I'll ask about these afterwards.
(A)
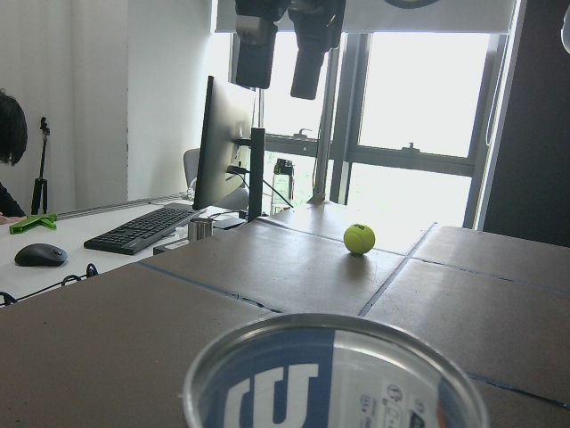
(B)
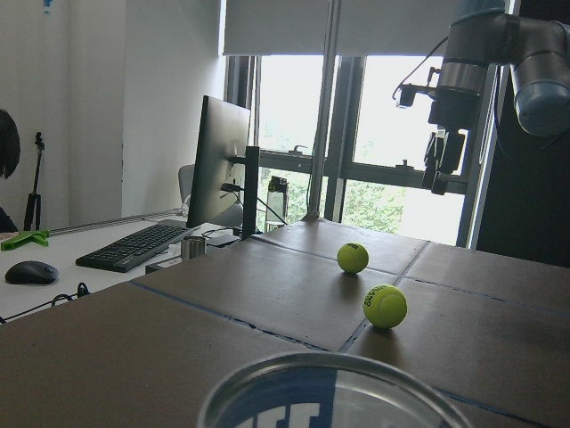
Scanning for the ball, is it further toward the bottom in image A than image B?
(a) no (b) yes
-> (a) no
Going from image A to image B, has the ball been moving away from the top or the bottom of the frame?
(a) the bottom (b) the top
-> (b) the top
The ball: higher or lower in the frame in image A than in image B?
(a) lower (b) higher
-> (b) higher
